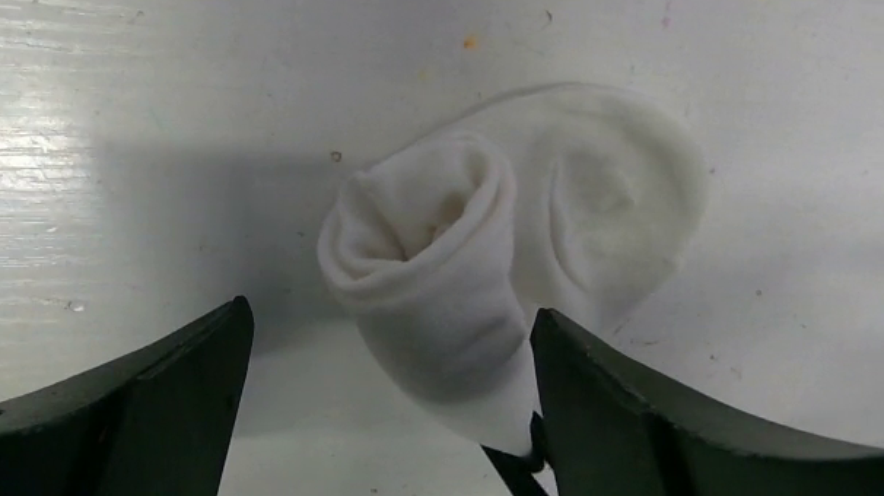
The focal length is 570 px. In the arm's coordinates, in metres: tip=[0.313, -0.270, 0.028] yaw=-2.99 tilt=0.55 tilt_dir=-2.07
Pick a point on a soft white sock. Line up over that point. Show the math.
Soft white sock: pixel (415, 247)
Going straight down, the gripper lands at: (392, 318)
Gap right in the picture ≈ 0.010 m
Gap up in the picture ≈ 0.014 m
Picture right, in the arm's axes = (cos(yaw), sin(yaw)) = (cos(-2.99), sin(-2.99)) = (-0.989, -0.151)
Picture up, in the arm's axes = (-sin(yaw), cos(yaw)) = (0.151, -0.989)
Move = gap right × picture right + gap up × picture up = 0.010 × (-0.989, -0.151) + 0.014 × (0.151, -0.989) = (-0.008, -0.015) m
Target = tip + move = (0.313, -0.270) + (-0.008, -0.015) = (0.305, -0.285) m
Distance to move = √((-0.008)² + (-0.015)²) = 0.017 m
Lined up before the move (within 0.02 m)? 0.017 < 0.02, so yes
